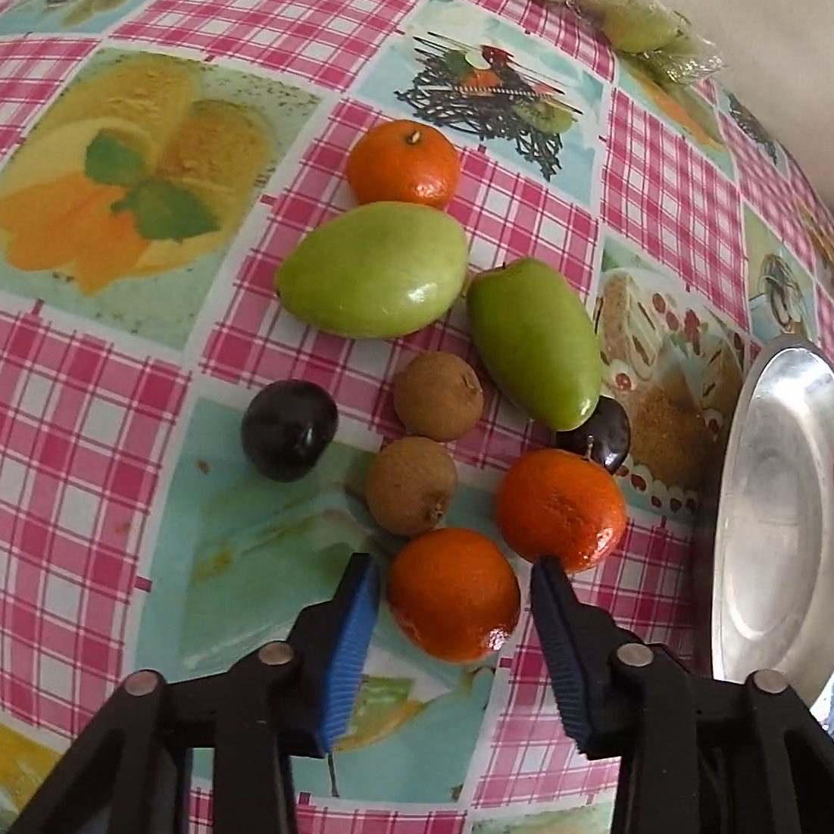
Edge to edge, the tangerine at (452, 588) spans 33 mm.
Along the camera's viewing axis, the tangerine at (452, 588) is 110 mm out.
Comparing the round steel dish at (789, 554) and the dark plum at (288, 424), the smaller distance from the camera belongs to the dark plum.
